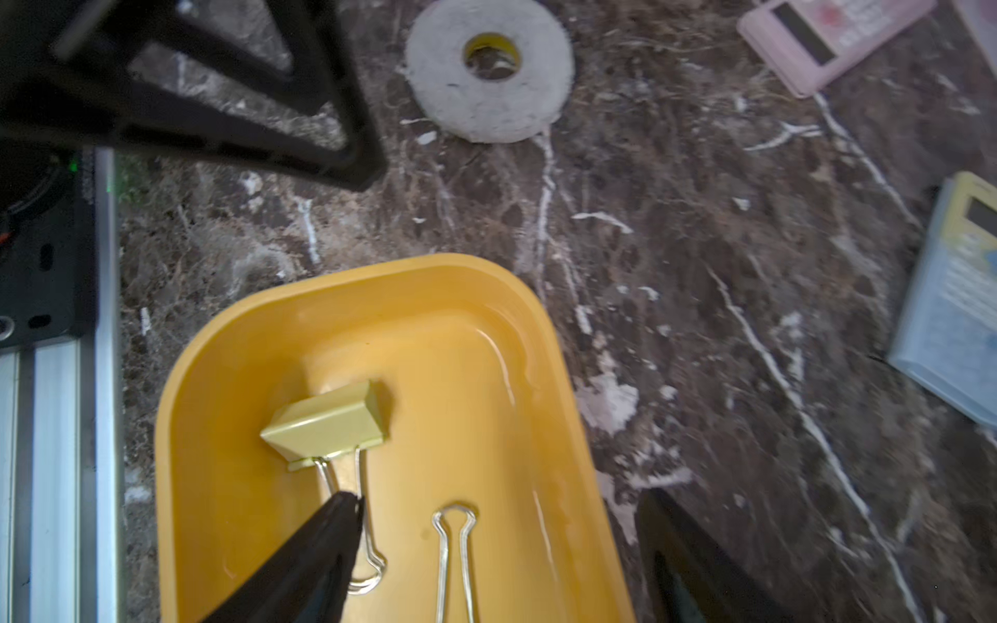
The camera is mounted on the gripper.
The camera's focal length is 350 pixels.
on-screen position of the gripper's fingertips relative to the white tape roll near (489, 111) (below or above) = below
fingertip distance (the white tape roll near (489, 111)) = 234 mm
